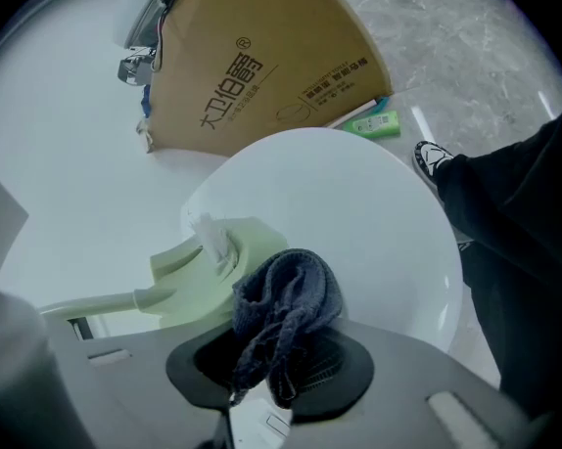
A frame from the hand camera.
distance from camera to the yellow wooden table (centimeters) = Yellow wooden table not visible
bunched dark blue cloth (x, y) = column 286, row 303
